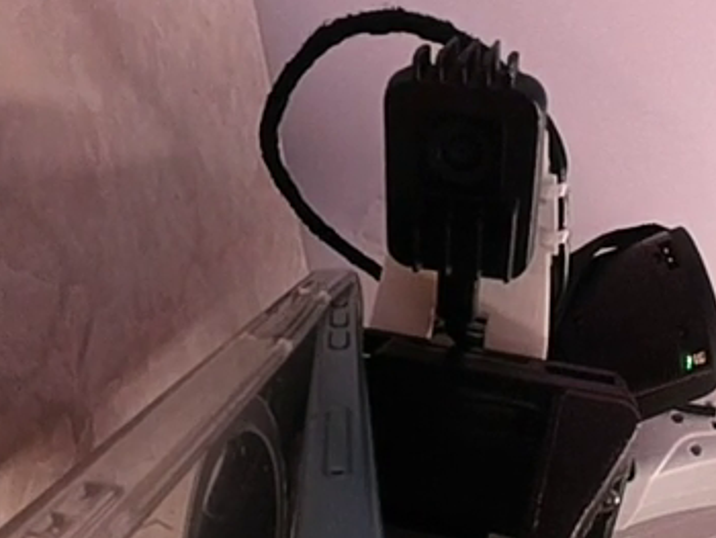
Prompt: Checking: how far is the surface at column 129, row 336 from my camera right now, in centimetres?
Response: 25.6 cm

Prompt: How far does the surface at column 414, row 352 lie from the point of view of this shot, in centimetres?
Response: 19.1 cm

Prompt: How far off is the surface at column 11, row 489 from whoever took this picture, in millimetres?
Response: 168 mm

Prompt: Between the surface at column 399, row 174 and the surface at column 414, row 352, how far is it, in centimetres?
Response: 5.2 cm

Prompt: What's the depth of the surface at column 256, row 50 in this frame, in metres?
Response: 0.529 m

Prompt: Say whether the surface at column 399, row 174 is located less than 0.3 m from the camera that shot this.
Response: yep

